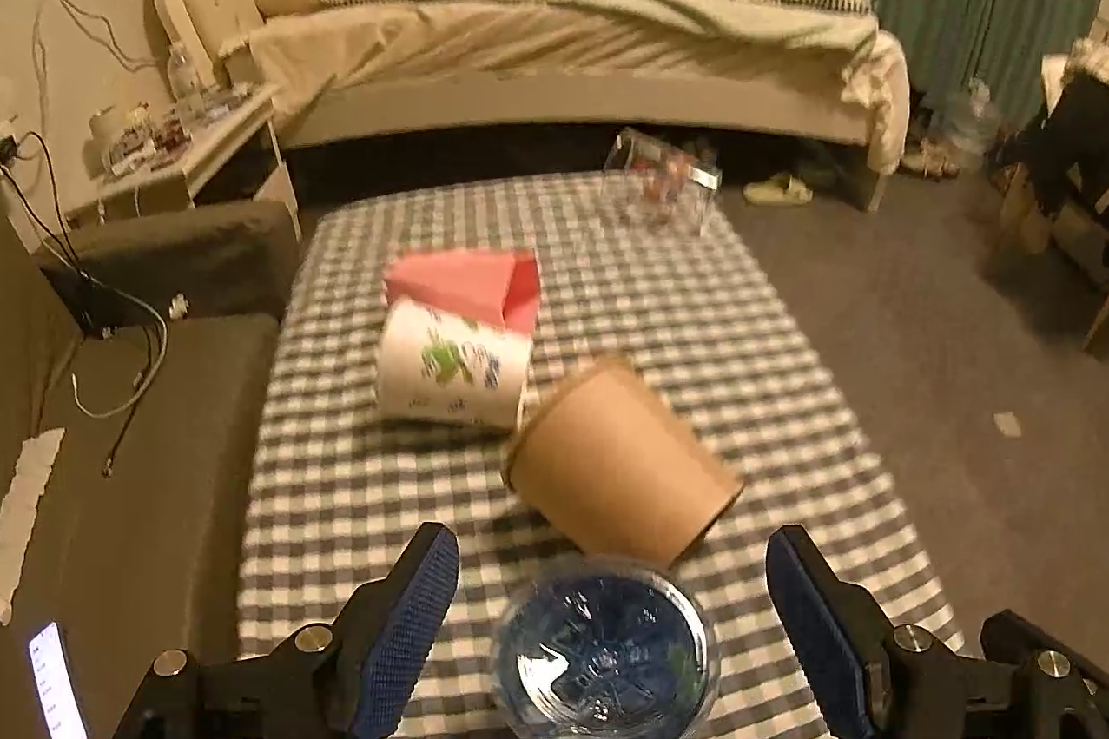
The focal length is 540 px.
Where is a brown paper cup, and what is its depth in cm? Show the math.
Position in the image: (604, 459)
Opposite edges: (545, 400), (688, 548)
Apparent size = √((688 - 545)² + (548 - 400)²) = 206 px
Physical size ≈ 8.8 cm
Distance = focal length × physical size / apparent size = 540 × 8.8 / 206 = 23.1 cm
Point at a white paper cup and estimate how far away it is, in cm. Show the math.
Position in the image: (439, 366)
Opposite edges: (442, 420), (460, 317)
Apparent size = √((460 - 442)² + (420 - 317)²) = 105 px
Physical size ≈ 5.9 cm
Distance = focal length × physical size / apparent size = 540 × 5.9 / 105 = 30.3 cm
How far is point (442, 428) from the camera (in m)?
0.316
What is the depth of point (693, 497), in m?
0.218
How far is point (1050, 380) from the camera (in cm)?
114.7
